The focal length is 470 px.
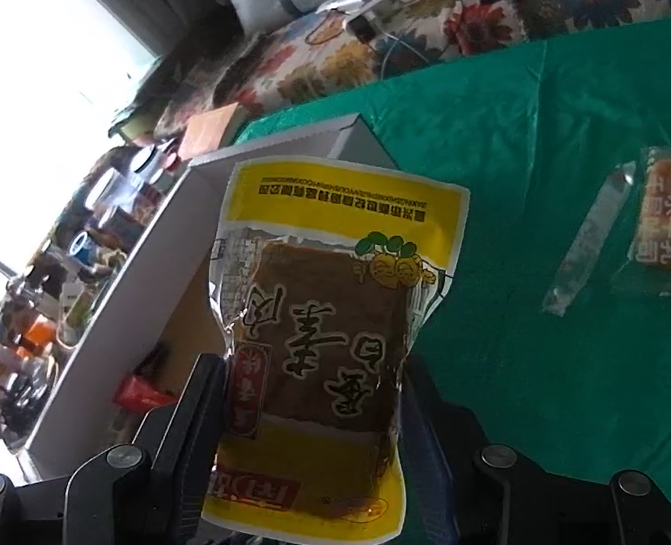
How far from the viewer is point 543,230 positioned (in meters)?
0.37

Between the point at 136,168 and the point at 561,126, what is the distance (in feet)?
3.00

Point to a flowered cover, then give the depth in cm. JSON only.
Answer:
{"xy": [579, 8], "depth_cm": 62.9}

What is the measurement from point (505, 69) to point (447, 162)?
15.9 cm

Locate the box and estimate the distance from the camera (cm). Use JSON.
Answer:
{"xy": [159, 275], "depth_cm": 58.7}

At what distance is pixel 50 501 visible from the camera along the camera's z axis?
65mm

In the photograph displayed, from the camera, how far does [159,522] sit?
0.218 ft

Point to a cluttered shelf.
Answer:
[45,320]

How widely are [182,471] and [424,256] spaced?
0.07 meters

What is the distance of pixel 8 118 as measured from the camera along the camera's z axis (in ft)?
7.96

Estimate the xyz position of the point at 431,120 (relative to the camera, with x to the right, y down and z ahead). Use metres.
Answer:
(0.117, -0.180, 0.537)

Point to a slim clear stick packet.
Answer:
(591, 252)

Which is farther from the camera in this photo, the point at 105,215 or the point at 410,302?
the point at 105,215

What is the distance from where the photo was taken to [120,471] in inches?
2.74

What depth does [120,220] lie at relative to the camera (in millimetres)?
899

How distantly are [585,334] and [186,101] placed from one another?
1443mm

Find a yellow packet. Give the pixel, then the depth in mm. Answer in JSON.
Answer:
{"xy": [335, 290], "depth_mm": 107}

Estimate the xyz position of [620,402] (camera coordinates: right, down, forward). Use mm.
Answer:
(187, 87, 258)

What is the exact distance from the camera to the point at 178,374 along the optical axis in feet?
1.77

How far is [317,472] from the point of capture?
10.1 centimetres

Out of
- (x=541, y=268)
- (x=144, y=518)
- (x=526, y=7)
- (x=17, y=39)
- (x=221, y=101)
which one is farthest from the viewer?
(x=17, y=39)

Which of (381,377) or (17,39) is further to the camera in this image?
(17,39)
